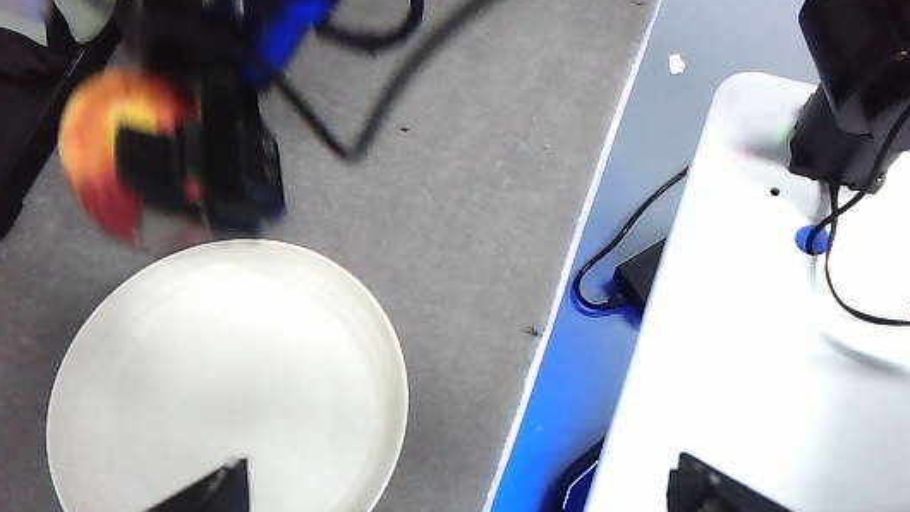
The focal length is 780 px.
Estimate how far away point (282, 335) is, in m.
0.463
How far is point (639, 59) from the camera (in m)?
0.523
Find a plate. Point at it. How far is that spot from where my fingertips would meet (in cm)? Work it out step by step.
Where the fingertips would meet: pixel (460, 481), depth ~ 13.3 cm
Plate: pixel (248, 349), depth ~ 46.1 cm
Forward = object depth - fingertip depth = 46.1 - 13.3 = 32.8 cm
Right of the fingertips ~ -12.6 cm
Down from the fingertips ~ -1.2 cm
Distance = sqrt(forward**2 + right**2 + down**2) = sqrt(32.8**2 + (-12.6)**2 + (-1.2)**2) = 35.2 cm
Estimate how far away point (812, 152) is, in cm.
45.7
